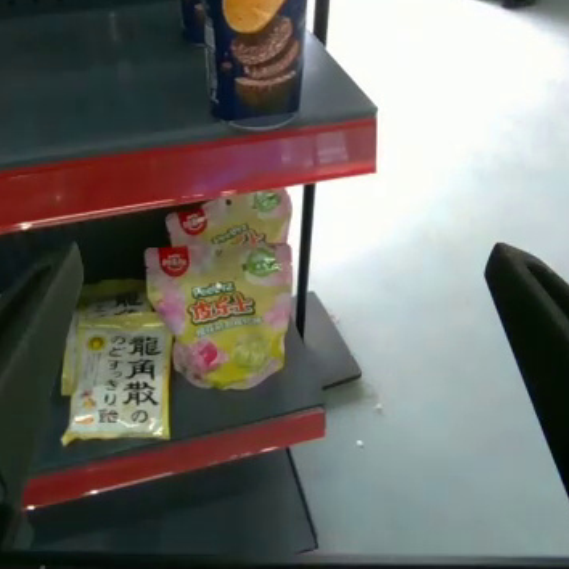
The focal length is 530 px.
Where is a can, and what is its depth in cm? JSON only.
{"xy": [254, 28], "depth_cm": 31.9}
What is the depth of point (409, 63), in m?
2.409
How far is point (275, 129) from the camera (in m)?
0.366
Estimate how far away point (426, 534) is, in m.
1.070
